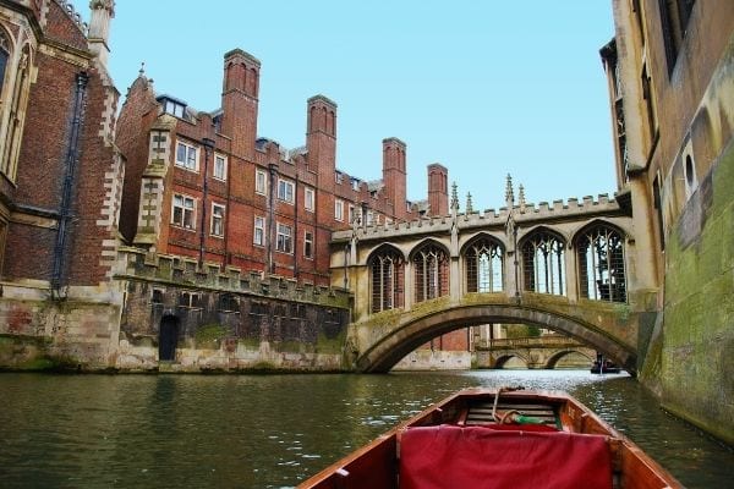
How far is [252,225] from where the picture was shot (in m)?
33.1

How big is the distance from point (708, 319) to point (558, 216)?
64.9 ft

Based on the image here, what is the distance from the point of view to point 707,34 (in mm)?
8734

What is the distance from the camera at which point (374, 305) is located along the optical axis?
33750 millimetres

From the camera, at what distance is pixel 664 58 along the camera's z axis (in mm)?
12789

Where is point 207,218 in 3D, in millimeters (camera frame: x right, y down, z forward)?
(-8302, -1368, 30750)

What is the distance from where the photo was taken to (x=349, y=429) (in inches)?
368

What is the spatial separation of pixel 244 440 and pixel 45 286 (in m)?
17.4

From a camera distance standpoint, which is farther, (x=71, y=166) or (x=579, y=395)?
(x=71, y=166)

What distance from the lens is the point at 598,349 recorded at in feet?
83.8

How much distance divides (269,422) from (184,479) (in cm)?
415

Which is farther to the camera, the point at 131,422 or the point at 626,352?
the point at 626,352

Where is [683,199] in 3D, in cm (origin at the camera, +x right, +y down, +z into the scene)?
(606, -86, 1134)

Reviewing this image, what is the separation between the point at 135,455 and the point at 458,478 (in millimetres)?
4501

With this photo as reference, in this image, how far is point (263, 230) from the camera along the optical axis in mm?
33719

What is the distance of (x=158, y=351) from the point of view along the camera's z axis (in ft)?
77.2

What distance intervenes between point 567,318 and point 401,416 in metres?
16.9

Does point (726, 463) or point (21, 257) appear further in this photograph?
point (21, 257)

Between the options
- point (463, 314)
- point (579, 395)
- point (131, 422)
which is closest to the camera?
point (131, 422)

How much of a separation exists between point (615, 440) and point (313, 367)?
1060 inches

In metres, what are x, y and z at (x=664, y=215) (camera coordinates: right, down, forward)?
(7.14, -0.69, 14.16)

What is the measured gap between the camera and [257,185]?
3381 cm

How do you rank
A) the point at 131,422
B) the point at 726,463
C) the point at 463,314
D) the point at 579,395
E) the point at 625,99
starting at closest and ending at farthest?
the point at 726,463 < the point at 131,422 < the point at 579,395 < the point at 625,99 < the point at 463,314
